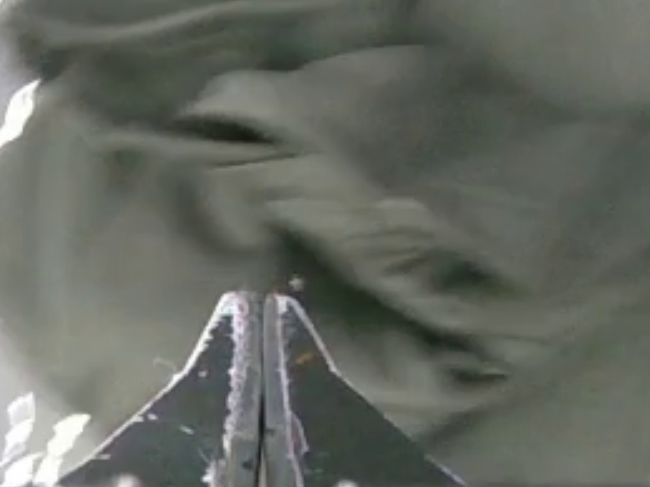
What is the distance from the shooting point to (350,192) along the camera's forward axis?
22.9 centimetres

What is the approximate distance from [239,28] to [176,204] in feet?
0.162

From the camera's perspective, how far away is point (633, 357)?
241mm

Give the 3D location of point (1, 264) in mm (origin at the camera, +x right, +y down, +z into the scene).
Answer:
(-102, 7, 306)

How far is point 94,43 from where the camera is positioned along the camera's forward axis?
257mm

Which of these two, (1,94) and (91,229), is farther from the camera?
(1,94)

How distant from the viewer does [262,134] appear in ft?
0.767

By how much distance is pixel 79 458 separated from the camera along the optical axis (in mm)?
86

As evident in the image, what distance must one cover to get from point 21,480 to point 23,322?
0.206 feet

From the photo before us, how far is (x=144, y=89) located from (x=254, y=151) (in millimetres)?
41

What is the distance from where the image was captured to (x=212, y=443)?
9.3 cm

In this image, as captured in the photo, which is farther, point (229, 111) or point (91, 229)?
point (91, 229)

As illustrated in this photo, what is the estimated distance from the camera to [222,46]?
0.252 meters

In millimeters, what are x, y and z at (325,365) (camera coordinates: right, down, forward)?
(0, 14, 114)

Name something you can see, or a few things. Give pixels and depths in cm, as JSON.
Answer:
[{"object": "shirt", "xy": [563, 28], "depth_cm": 25.4}]

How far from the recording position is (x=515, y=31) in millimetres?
257

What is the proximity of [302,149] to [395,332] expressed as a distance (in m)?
0.051

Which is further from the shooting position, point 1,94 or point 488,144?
point 1,94
